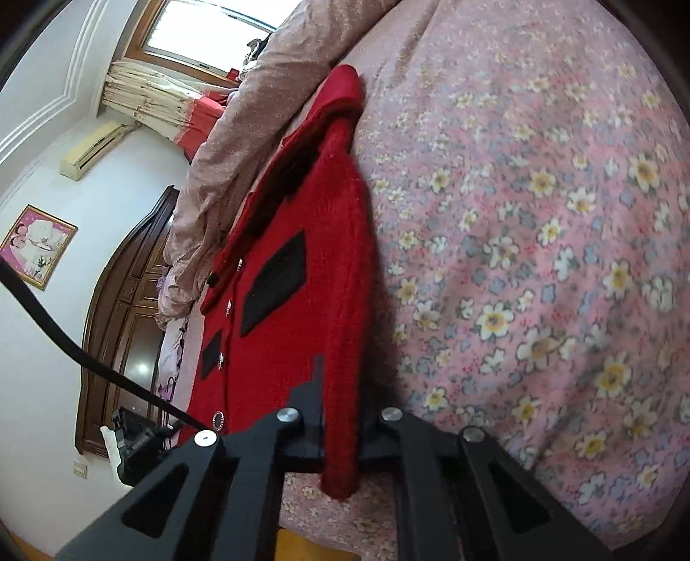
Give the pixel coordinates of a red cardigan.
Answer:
<298, 302>
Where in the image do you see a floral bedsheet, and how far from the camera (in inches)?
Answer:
<538, 258>, 2.2 in
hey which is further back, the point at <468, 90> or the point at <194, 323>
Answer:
point at <194, 323>
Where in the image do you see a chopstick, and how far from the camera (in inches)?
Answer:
not in the image
